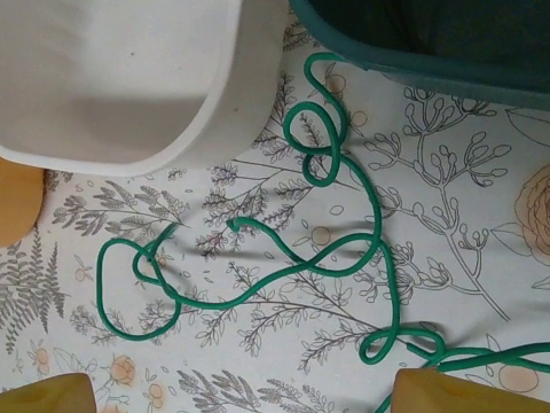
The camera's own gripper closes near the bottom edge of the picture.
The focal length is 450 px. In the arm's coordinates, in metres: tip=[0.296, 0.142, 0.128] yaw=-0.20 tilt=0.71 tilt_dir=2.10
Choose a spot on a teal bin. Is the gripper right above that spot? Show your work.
Teal bin: at (384, 59)
Spot straight below the gripper: (374, 320)
Offset right in the picture ≈ 0.022 m
Offset up in the picture ≈ 0.084 m
Picture right, in the arm's axes = (cos(yaw), sin(yaw)) = (cos(-0.20), sin(-0.20)) = (0.980, -0.199)
Picture up, in the arm's axes = (-sin(yaw), cos(yaw)) = (0.199, 0.980)
Move = offset right × picture right + offset up × picture up = 0.022 × (0.980, -0.199) + 0.084 × (0.199, 0.980) = (0.038, 0.078) m
Goal = tip + move = (0.296, 0.142) + (0.038, 0.078) = (0.334, 0.220) m
Distance to move = √(0.038² + 0.078²) = 0.087 m
Lined up (within 0.02 m)? 0.087 ≥ 0.02, so no
